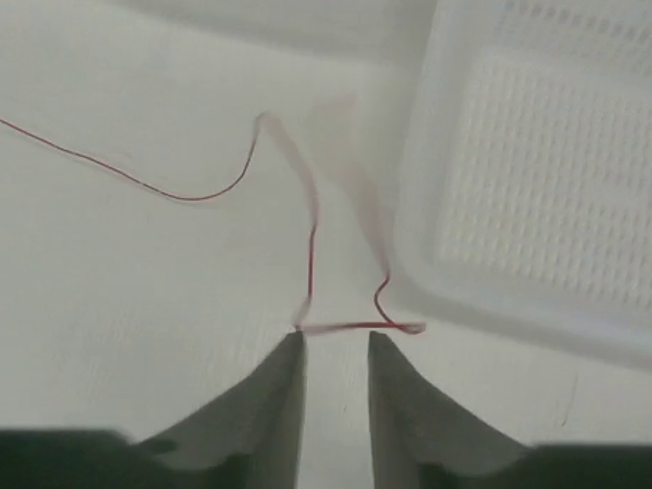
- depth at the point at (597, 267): 16 inches
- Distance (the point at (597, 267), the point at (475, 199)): 4 inches
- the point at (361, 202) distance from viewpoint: 17 inches
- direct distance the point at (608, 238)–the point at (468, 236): 4 inches
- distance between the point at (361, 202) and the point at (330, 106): 3 inches
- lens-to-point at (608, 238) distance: 17 inches
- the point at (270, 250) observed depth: 16 inches
